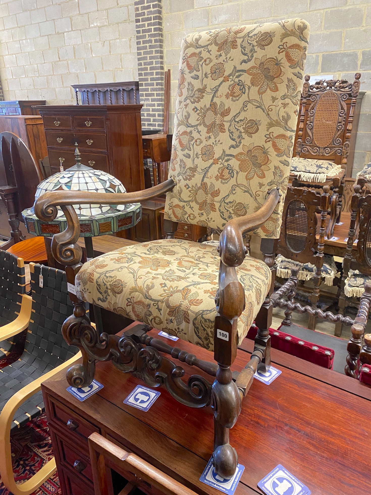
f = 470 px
Prompt: In three-dimensional space, how far apart are the scrolled chair foot at (224, 421) and the chair seat cushion at (170, 286)? I need it in meters. Answer in JSON.
Response: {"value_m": 0.42}

Prompt: Who's closer to the camera, the tiffany style lampshade at (85, 212) or the scrolled chair foot at (224, 421)? Answer in JSON.
Response: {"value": "scrolled chair foot"}

Prompt: Which one is closer to the lens, the chair seat cushion at (170, 286) or the spot at pixel (57, 353), in this image? Answer in JSON.
Response: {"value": "chair seat cushion at (170, 286)"}

Prompt: So how far away from us is the spot at pixel (272, 227) in this picture? I need it in meters. Answer in JSON.
Response: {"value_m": 1.67}

Prompt: Give me the depth of the spot at pixel (229, 37). I need it in meters. Answer in JSON.
Response: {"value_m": 1.69}

Prompt: Depth to the spot at pixel (195, 330), please. I need it in meters. Answer in JSON.
Response: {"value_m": 1.36}

